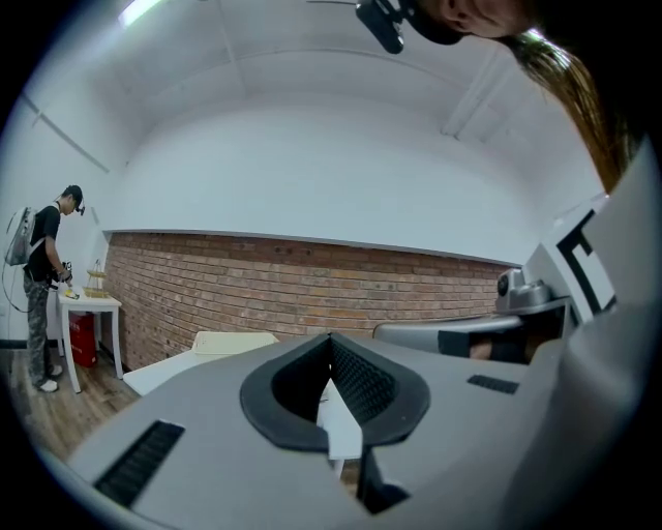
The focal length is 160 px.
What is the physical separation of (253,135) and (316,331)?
1469 millimetres

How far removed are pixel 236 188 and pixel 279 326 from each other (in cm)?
88.7

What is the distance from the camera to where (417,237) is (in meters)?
0.84

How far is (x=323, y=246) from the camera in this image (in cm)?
94.9

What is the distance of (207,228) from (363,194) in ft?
3.16

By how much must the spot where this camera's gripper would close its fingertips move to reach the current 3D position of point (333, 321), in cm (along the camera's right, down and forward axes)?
(1.7, 29.1, 75.4)

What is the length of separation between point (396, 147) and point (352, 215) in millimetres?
725

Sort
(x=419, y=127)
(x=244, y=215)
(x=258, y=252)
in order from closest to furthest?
(x=244, y=215) → (x=258, y=252) → (x=419, y=127)

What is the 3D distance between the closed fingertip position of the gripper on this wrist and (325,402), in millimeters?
527

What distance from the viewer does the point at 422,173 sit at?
0.94 m

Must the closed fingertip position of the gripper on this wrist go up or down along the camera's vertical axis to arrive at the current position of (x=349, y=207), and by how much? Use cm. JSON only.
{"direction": "up", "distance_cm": 36.2}

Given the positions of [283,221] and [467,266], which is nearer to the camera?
[283,221]

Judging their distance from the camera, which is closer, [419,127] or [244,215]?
[244,215]

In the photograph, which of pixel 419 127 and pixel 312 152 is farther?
pixel 419 127

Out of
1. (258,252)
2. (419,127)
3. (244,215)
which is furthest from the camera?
(419,127)

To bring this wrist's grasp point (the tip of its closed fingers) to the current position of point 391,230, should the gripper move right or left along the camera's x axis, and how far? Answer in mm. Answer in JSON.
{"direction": "right", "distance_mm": 346}

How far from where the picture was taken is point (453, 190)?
936 mm

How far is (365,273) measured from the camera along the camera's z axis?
3.050 ft

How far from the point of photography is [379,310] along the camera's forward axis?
0.89 m

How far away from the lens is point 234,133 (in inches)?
36.76

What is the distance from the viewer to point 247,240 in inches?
36.75

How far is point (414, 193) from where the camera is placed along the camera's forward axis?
0.90 meters

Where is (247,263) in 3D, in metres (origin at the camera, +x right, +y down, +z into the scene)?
(-0.509, 0.010, 0.906)

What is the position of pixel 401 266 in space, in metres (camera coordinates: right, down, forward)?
(0.469, 0.030, 0.951)

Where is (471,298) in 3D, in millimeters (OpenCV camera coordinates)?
(1089, 283, 935)

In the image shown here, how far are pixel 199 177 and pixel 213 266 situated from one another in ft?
2.20

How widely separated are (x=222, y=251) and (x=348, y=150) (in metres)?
1.08
